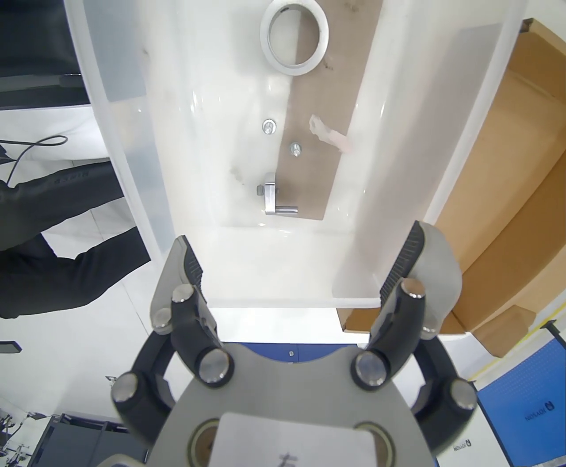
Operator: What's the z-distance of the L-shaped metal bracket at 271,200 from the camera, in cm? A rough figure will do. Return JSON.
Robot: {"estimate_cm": 22}
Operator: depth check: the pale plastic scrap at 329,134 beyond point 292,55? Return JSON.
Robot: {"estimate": true}
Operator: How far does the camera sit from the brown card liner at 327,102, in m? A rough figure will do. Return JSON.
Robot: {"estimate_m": 0.18}
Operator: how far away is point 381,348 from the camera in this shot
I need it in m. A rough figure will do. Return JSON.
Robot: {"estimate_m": 0.07}
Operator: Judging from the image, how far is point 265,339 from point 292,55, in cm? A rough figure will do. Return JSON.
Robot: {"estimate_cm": 44}
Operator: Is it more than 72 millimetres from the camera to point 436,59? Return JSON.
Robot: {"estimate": true}
